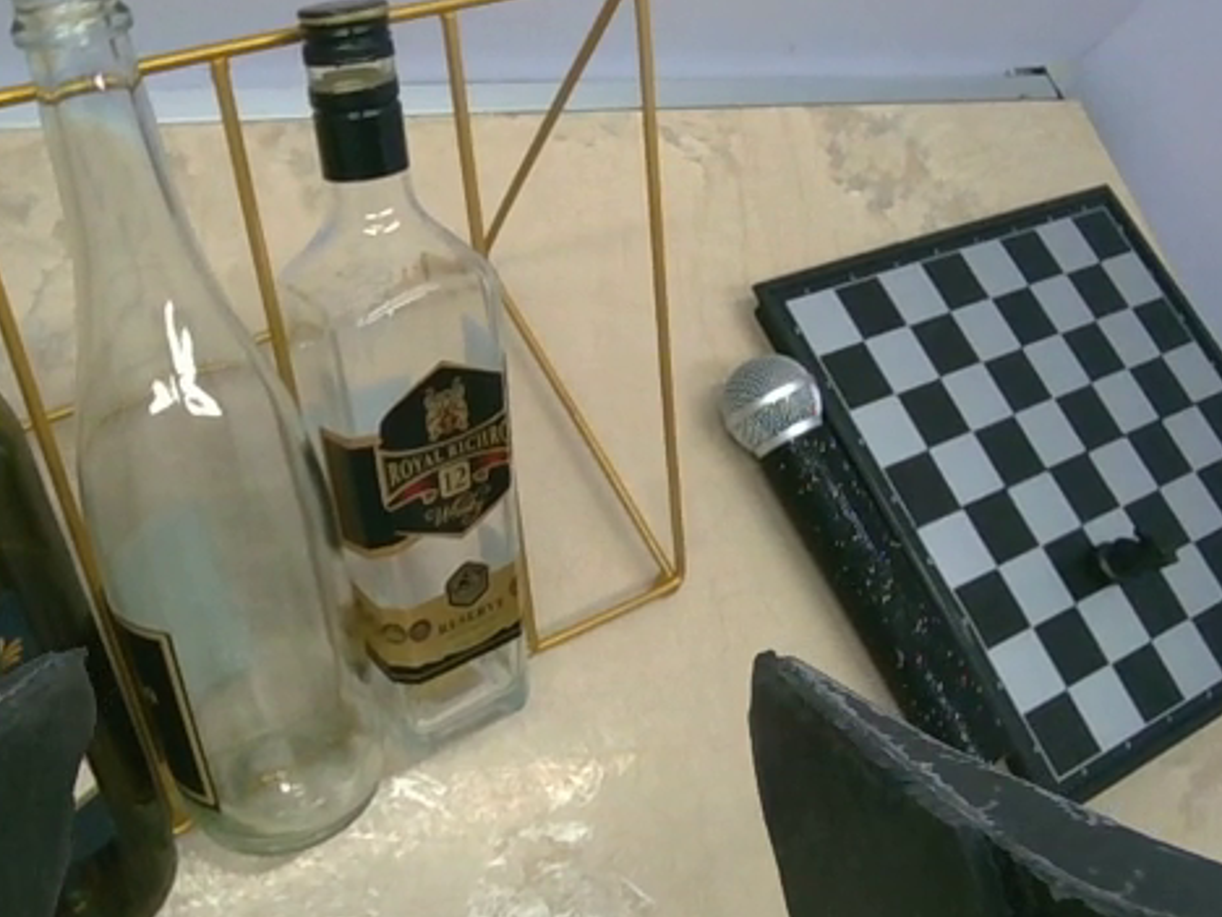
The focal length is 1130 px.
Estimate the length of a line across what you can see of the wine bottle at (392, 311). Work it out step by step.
Real size ≈ 27.8 cm
Edges: (335, 4), (471, 731)
Size in pixels = √((471 − 335)² + (731 − 4)²) = 740 px
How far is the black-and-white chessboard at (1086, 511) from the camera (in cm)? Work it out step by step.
Real size ≈ 31.3 cm
Edges: (915, 242), (1216, 713)
Size in pixels = √((1216 − 915)² + (713 − 242)²) = 559 px
Depth = focal length × real size / size in pixels = 1130 × 31.3 / 559 = 63.3 cm
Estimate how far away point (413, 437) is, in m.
0.385
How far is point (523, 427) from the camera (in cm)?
57.2
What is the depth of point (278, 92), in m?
0.614
